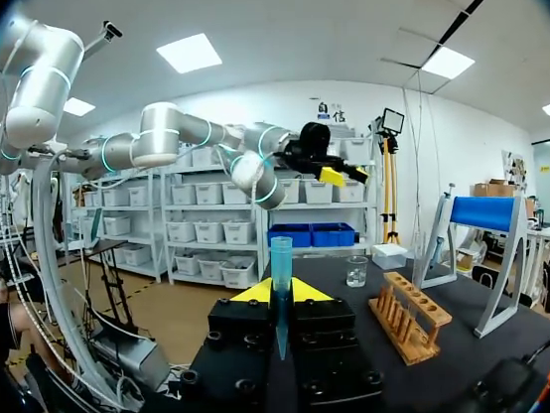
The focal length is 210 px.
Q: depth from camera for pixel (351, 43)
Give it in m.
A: 1.60 metres
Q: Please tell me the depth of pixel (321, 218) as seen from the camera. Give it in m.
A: 2.53 metres
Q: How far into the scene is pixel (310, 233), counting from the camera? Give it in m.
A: 1.97 metres
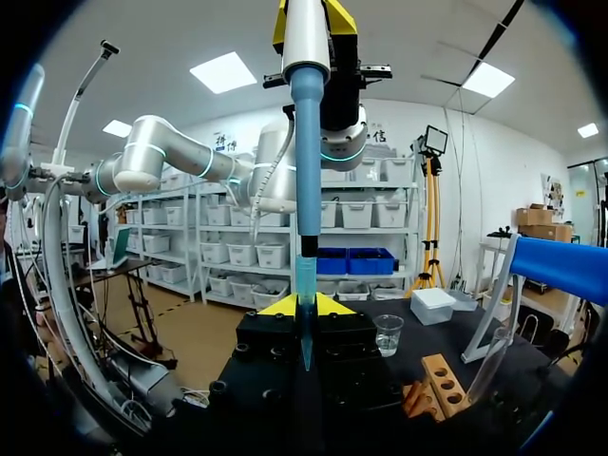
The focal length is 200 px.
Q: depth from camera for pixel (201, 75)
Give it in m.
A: 1.52 metres
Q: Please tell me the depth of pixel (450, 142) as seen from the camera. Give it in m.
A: 2.04 metres
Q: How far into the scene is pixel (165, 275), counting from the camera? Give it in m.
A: 2.27 metres
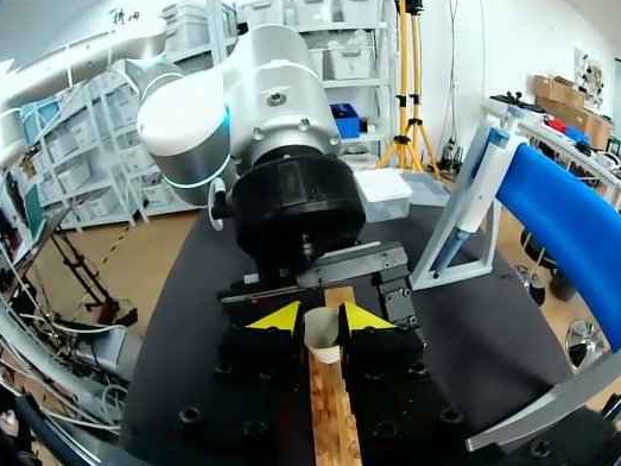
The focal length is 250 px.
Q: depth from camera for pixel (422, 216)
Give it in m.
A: 0.53 metres
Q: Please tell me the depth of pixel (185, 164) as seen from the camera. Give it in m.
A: 0.23 metres
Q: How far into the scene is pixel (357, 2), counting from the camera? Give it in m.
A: 1.09 metres
